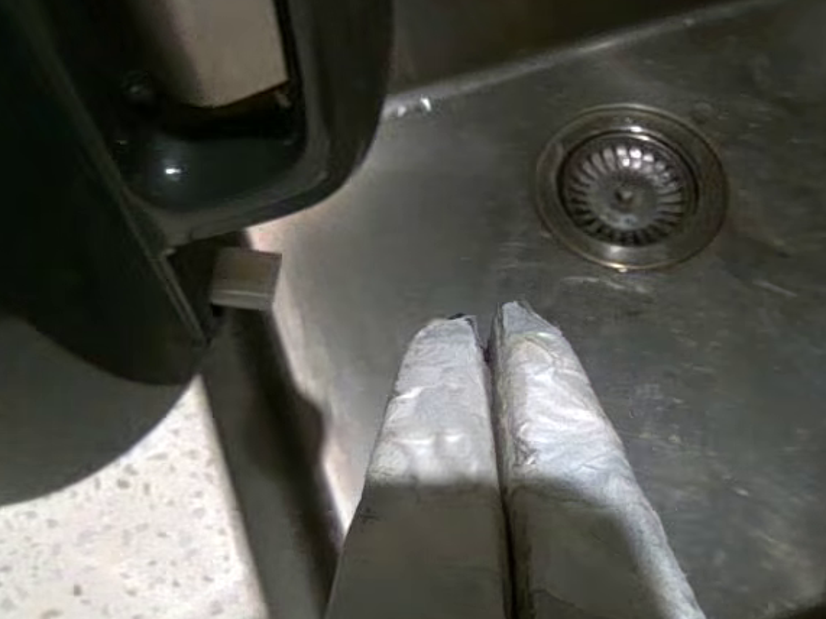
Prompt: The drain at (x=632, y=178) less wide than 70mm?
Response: no

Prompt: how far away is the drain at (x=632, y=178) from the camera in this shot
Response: The drain at (x=632, y=178) sits about 0.581m away.

